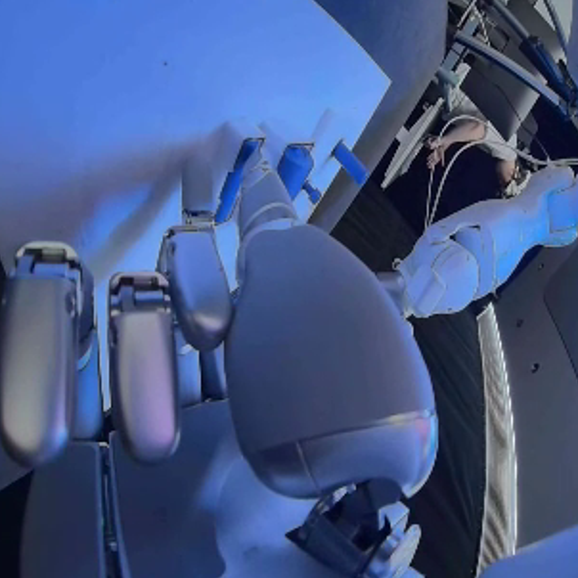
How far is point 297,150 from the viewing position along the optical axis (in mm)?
154

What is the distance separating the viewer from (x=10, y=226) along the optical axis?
54 millimetres

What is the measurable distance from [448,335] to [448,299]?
2037 millimetres

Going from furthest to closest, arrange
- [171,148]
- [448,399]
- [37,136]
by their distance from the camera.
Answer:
[448,399], [171,148], [37,136]

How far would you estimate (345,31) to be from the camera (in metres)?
0.14

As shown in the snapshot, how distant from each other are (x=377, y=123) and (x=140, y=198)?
396 millimetres

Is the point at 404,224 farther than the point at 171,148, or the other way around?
the point at 404,224

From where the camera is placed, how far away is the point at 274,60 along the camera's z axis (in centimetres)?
11.1

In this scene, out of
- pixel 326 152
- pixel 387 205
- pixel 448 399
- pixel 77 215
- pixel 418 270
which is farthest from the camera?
pixel 387 205

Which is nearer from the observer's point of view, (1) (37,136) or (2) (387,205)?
(1) (37,136)

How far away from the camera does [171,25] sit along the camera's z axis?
61 mm

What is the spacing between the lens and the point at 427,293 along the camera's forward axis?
0.36m

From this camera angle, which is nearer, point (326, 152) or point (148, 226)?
point (148, 226)

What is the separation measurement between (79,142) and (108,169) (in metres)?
0.02

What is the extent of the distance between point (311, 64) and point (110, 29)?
0.13 metres

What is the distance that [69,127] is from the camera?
0.180 feet

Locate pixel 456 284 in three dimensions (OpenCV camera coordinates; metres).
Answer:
(0.251, 0.001, 0.347)

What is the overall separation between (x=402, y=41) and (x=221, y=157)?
272mm

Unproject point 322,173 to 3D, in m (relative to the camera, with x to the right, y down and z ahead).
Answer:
(0.042, -0.108, 0.290)

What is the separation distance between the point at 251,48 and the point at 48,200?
0.10 m

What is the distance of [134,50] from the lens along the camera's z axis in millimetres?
57

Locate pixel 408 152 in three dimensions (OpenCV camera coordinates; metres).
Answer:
(0.805, -0.678, 1.498)

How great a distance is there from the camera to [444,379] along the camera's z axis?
169.1 centimetres
